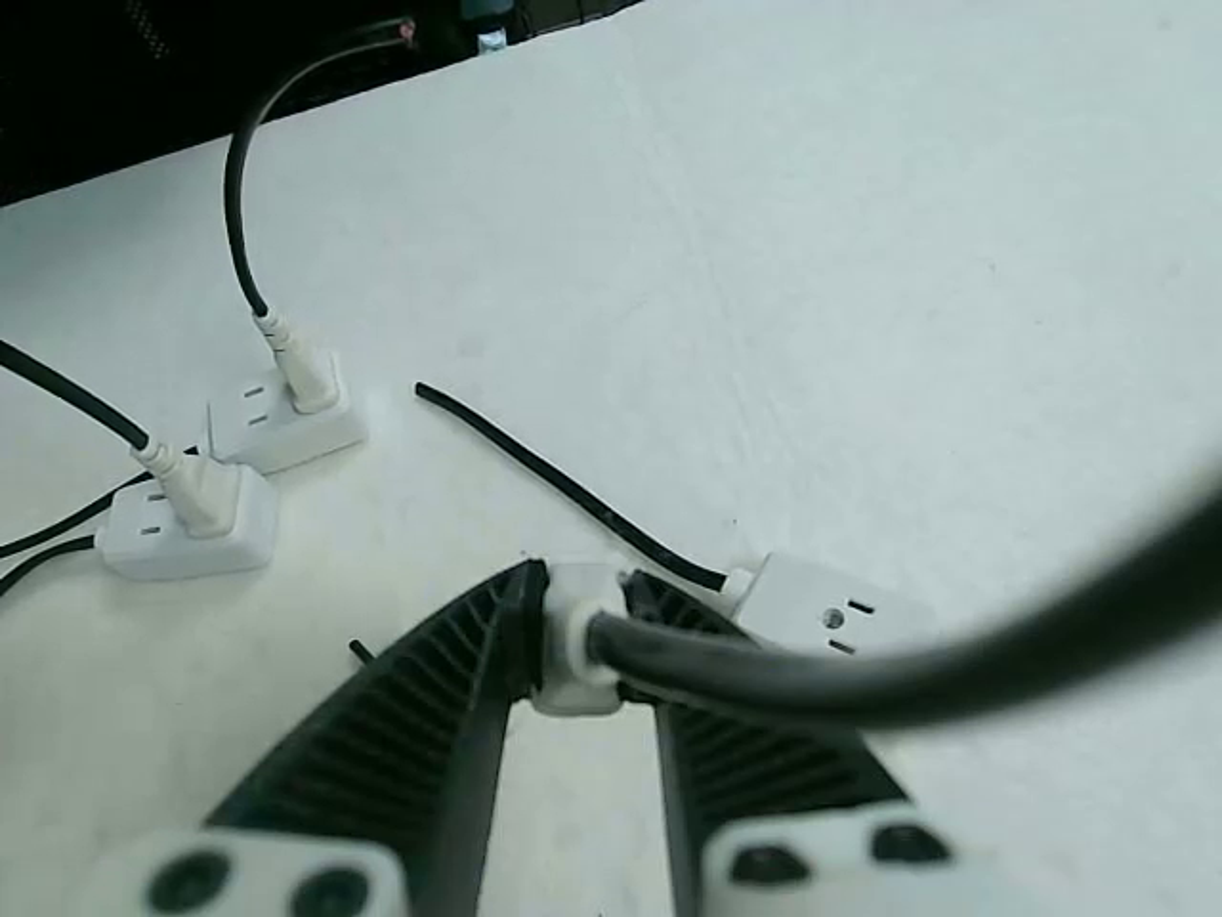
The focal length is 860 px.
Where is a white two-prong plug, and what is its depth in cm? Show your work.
Location: (201, 520)
Edges: (113, 502), (273, 545)
Apparent size = √((273 - 113)² + (545 - 502)²) = 166 px
True size ≈ 5.2 cm
Distance from the camera = focal length · true size / apparent size = 860 · 5.2 / 166 = 26.9 cm
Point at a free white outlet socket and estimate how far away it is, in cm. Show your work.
Location: (256, 428)
Edges: (264, 372), (296, 462)
Apparent size = √((296 - 264)² + (462 - 372)²) = 96 px
True size ≈ 3.1 cm
Distance from the camera = focal length · true size / apparent size = 860 · 3.1 / 96 = 27.8 cm
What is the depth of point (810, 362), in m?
0.280
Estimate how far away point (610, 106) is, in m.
0.350
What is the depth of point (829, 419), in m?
0.269
